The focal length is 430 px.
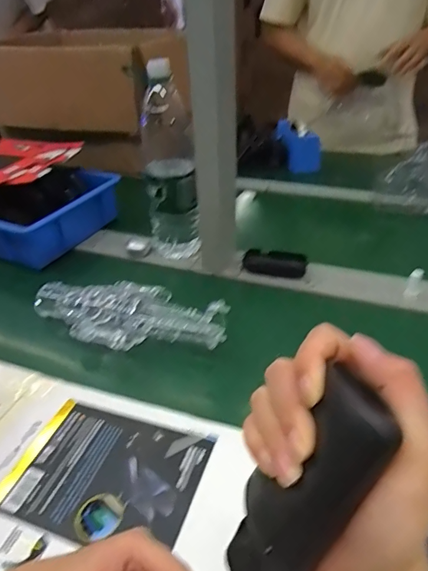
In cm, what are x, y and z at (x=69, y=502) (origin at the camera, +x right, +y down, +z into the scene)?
(-14.3, 21.6, 42.9)

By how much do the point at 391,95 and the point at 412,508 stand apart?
3.798ft

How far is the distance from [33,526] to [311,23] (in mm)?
1314

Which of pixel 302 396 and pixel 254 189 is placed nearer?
pixel 302 396

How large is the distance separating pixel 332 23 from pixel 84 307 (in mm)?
1024

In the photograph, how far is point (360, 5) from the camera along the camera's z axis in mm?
1113

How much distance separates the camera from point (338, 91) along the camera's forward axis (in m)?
1.169

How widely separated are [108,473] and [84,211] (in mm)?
533

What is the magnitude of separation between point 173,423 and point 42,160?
63.7 centimetres

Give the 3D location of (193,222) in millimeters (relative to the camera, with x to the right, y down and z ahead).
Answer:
(-37, -113, 766)

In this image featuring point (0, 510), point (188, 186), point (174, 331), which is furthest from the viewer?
point (188, 186)

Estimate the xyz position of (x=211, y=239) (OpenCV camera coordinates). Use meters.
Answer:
(-0.005, -0.080, 0.754)

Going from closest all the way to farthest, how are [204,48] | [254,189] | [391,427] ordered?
1. [391,427]
2. [204,48]
3. [254,189]

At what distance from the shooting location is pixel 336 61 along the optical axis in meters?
1.117

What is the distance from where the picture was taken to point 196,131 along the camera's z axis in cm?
59.8

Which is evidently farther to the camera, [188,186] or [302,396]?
[188,186]

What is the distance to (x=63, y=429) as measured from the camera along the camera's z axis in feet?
1.630

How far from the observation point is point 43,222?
2.477ft

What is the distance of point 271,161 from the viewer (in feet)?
3.850

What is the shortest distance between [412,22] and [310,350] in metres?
1.315

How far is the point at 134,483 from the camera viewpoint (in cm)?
44.4

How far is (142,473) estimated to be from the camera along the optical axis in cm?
45.1

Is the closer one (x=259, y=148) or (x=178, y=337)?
(x=178, y=337)
